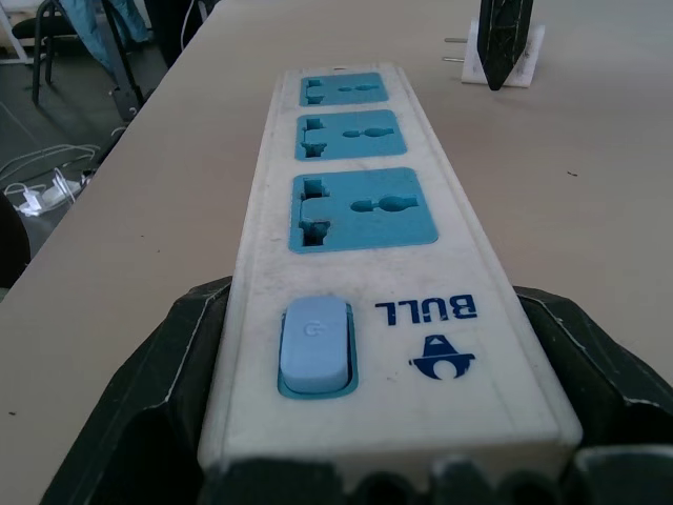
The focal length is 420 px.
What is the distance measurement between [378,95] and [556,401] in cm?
11.8

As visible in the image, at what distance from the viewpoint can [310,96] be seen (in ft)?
0.492

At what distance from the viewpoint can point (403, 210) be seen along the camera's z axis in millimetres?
96

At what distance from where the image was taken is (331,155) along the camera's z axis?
0.117 m

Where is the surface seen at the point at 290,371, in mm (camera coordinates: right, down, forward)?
(-6, 18, 62)

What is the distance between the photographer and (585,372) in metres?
0.062

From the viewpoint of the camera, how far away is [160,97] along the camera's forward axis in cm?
28.4

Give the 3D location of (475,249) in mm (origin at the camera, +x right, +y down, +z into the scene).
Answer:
(29, 0, 83)

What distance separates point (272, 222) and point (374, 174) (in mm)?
31

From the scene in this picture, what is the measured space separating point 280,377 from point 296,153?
2.93 inches

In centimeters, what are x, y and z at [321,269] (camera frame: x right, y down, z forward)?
(-0.2, 0.3, 8.2)

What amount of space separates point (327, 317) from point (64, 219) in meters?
0.163

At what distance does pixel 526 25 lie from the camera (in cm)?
24.3

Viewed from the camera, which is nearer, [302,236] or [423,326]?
[423,326]

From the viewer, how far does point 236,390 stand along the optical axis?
6.3 centimetres

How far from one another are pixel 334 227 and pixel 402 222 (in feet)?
0.049

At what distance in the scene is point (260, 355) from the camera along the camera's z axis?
2.64 inches

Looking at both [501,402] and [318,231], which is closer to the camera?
[501,402]

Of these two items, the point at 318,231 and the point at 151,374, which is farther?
the point at 318,231

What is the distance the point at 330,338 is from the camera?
0.065m
